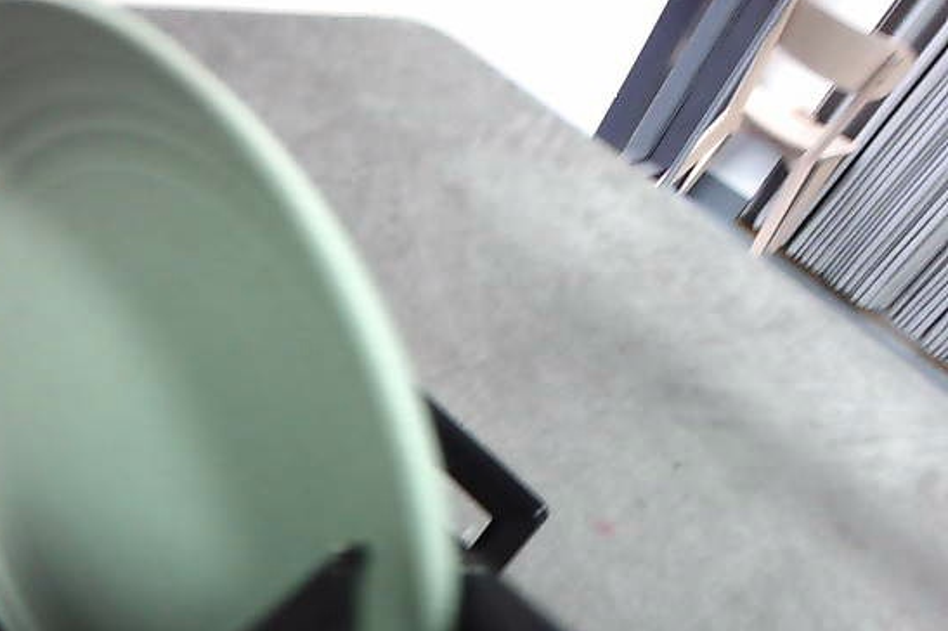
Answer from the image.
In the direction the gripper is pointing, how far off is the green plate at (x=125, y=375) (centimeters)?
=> 5.0 cm.
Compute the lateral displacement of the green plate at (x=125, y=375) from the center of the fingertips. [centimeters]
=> 6.1 cm left.
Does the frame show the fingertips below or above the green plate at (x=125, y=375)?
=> Below.
